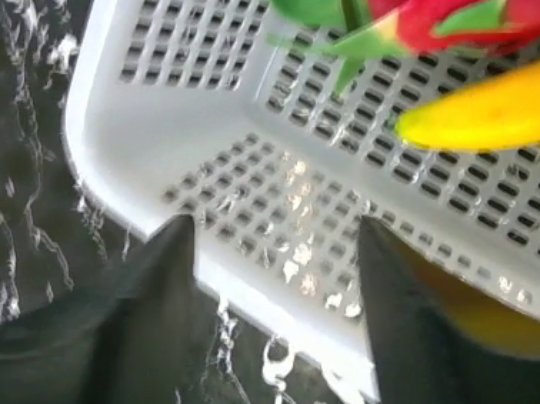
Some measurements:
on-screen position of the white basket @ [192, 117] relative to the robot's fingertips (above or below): above
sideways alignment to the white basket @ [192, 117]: 4.2 centimeters to the left
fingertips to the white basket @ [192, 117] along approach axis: 11.2 centimeters
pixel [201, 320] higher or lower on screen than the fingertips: lower
